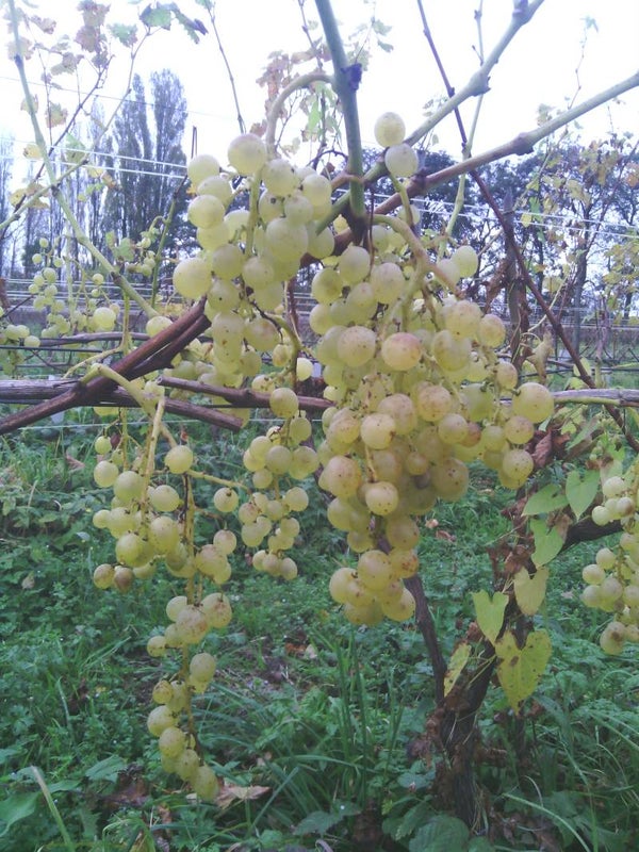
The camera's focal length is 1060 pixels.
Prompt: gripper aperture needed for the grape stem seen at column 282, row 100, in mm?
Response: Around 6 mm across.

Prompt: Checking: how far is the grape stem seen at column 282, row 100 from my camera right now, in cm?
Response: 60.8 cm, roughly.

